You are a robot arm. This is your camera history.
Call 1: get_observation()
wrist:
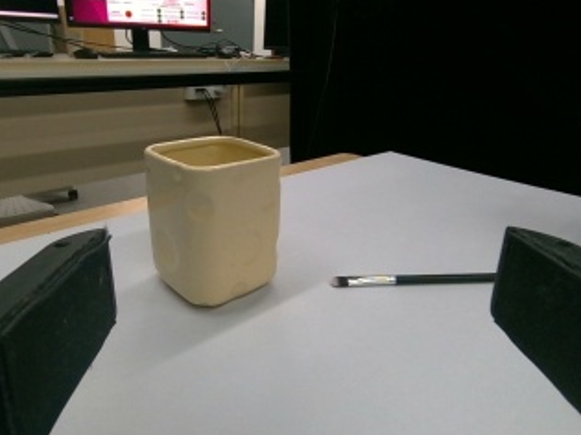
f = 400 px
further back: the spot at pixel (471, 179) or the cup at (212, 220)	The spot at pixel (471, 179)
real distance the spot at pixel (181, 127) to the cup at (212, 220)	57.7 inches
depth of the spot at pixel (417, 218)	19.0 inches
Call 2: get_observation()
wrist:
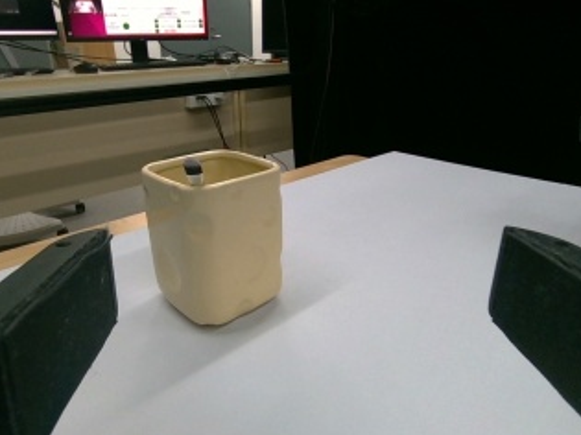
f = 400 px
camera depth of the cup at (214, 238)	10.1 inches
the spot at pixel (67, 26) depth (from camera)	59.9 inches
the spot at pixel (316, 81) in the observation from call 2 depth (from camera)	62.5 inches
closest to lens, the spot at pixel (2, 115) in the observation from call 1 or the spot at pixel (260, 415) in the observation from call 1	The spot at pixel (260, 415) in the observation from call 1
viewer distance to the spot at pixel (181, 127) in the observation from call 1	64.0 inches
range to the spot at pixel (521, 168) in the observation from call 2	48.3 inches
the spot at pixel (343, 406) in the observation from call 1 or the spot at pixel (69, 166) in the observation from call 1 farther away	The spot at pixel (69, 166) in the observation from call 1
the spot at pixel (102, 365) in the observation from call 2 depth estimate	9.9 inches
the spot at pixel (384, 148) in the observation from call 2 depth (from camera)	64.9 inches
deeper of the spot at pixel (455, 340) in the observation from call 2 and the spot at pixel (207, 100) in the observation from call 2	The spot at pixel (207, 100) in the observation from call 2
